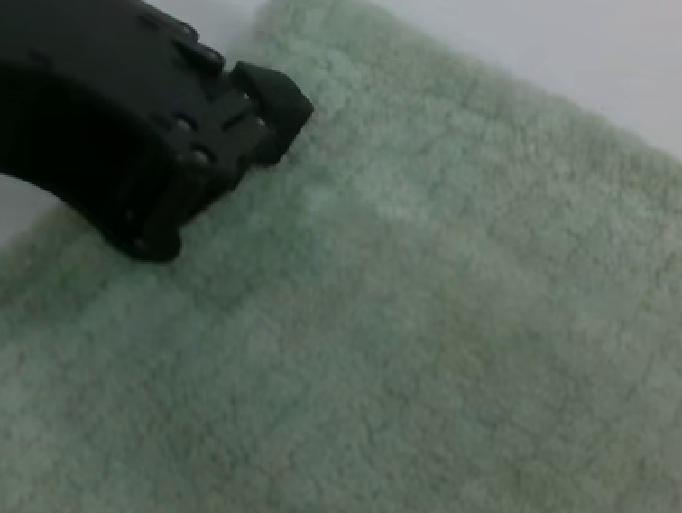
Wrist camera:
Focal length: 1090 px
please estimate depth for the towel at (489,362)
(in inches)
9.4 in, roughly.
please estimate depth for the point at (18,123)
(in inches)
7.7 in, roughly.
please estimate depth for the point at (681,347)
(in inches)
9.5 in, roughly.
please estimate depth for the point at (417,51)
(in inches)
11.5 in, roughly.
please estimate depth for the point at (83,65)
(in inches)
8.0 in, roughly.
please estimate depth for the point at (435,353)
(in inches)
9.5 in, roughly.
